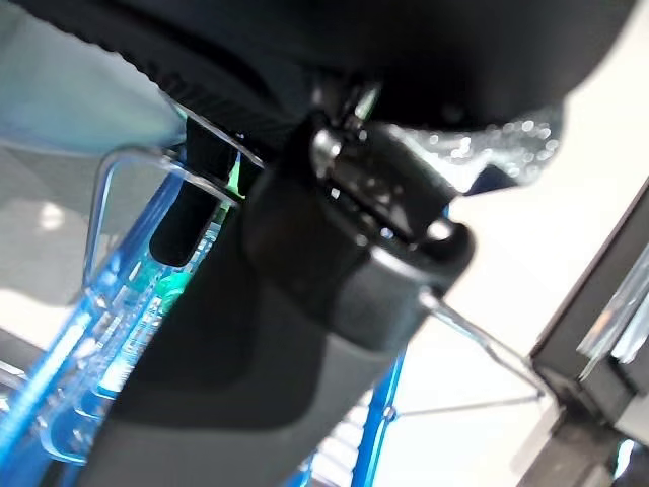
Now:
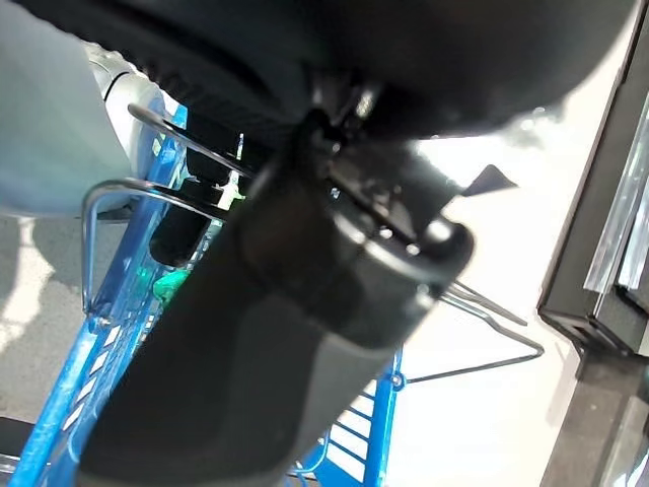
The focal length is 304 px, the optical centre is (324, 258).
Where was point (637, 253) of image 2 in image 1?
[639, 328]
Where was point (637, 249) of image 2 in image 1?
[640, 325]
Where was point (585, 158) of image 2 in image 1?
[613, 225]
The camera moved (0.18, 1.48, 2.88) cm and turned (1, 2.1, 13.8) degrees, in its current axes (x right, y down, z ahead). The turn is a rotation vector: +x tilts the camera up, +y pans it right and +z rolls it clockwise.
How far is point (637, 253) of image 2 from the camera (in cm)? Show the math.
Same point in image 1: (639, 328)
Lens distortion: too large to triangulate
Depth by eye ≈ 74.6 cm
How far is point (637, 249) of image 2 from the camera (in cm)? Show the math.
Same point in image 1: (640, 325)
Lens distortion: too large to triangulate
Depth by eye ≈ 75.0 cm
